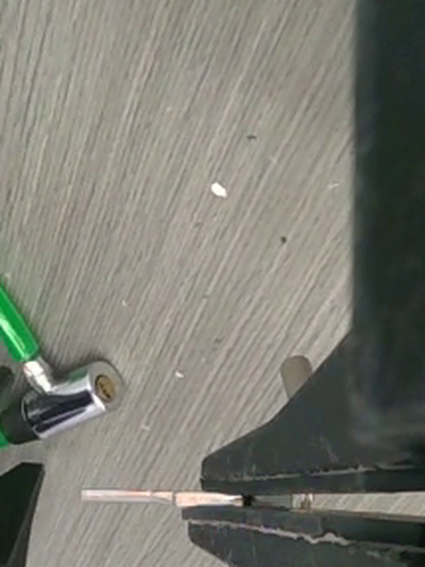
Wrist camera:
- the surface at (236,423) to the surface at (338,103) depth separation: 2.8 inches
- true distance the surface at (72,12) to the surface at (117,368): 5.3 inches
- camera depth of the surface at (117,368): 13.8 inches
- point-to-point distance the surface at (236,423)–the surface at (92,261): 3.4 inches
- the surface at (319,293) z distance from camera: 12.1 inches
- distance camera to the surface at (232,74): 11.0 inches
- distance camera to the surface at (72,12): 11.2 inches
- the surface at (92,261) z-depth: 12.9 inches
